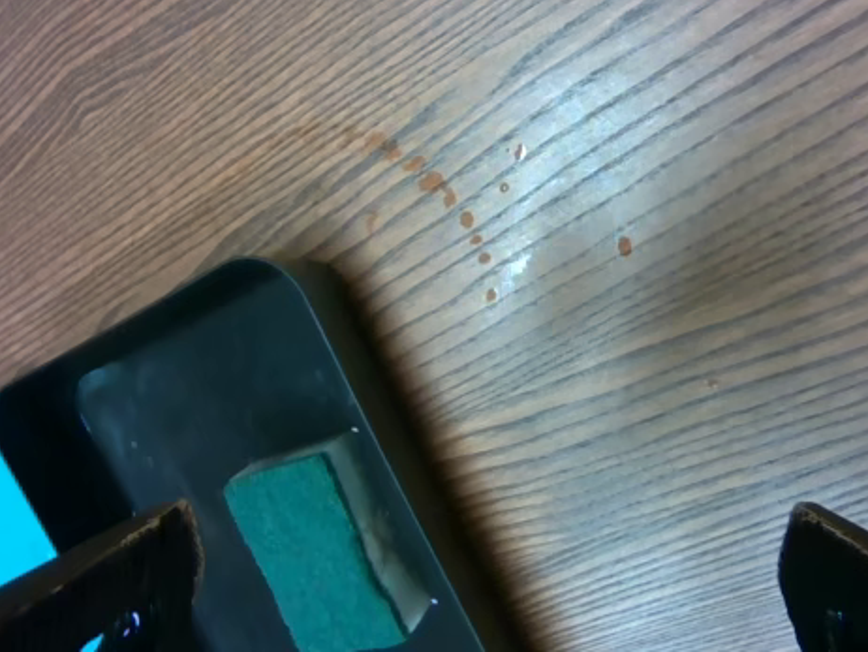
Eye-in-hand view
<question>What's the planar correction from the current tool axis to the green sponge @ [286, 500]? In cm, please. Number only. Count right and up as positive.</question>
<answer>(-8.6, -11.0)</answer>
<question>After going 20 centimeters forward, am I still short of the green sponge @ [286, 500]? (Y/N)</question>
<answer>N</answer>
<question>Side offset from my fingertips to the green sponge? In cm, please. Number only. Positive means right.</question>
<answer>-8.6</answer>
